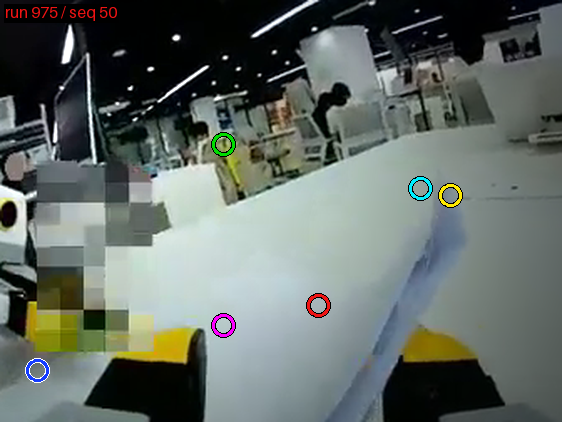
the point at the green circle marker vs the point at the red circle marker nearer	point at the red circle marker
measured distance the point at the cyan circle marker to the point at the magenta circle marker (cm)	34
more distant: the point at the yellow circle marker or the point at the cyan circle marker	point at the cyan circle marker
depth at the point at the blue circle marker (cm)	23
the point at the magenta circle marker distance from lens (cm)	26
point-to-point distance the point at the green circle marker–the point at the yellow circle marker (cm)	246
